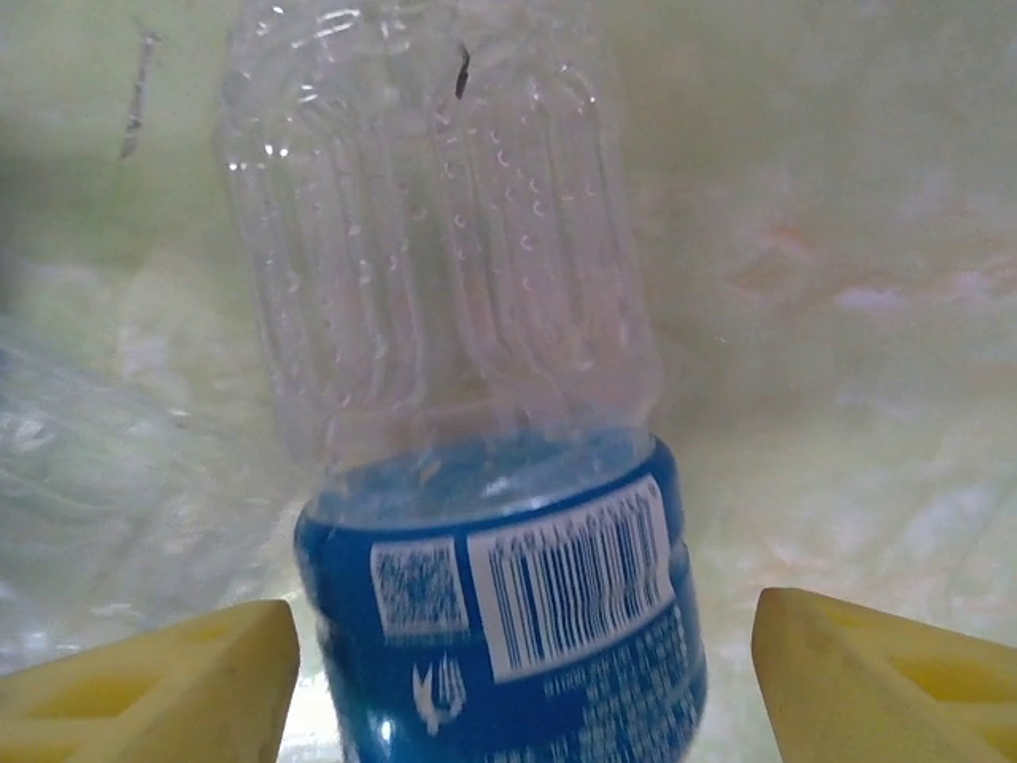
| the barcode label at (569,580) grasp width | 1.9 centimeters |
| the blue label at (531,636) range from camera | 7.7 centimeters |
